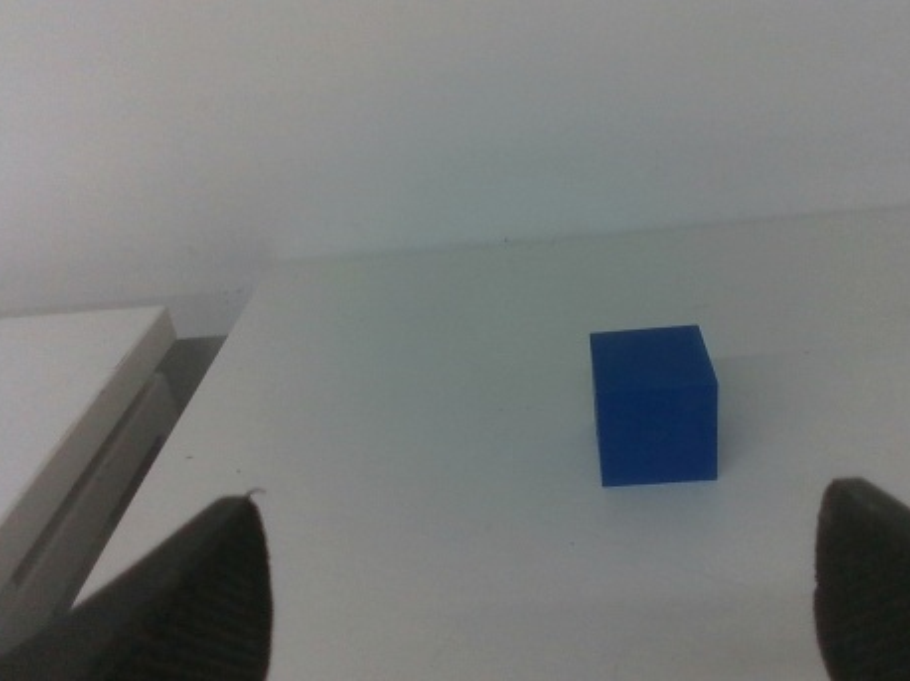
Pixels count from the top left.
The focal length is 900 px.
left/right distance from the fingertips to the blue cube @ [656, 386]
Measure in mm. -> 55 mm right.
